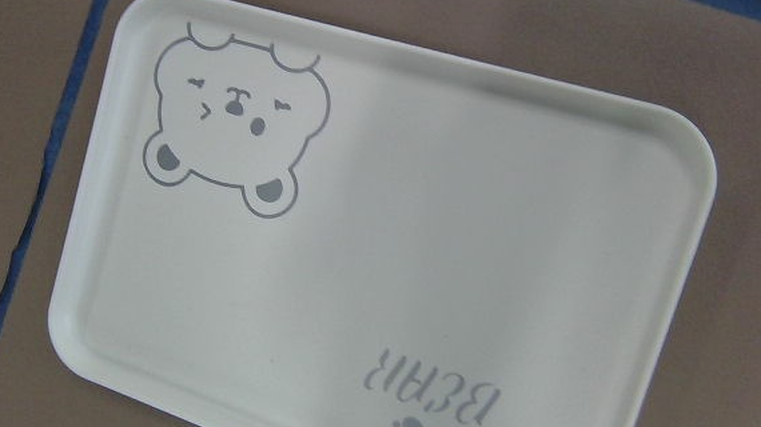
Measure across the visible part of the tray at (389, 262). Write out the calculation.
Real span ~ 31.2 cm
Opposite edges: (75, 202), (660, 346)
Apparent span = sqrt((660 - 75)**2 + (346 - 202)**2) = 602 px
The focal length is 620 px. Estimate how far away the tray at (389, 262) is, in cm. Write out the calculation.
Depth = focal length * real span / apparent span = 620 * 31.2 / 602 = 32.1 cm
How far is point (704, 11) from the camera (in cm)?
28.3
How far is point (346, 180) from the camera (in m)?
0.323
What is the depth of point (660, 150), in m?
0.287
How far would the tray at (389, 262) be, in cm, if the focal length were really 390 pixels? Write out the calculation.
Depth = focal length * real span / apparent span = 390 * 31.2 / 602 = 20.2 cm
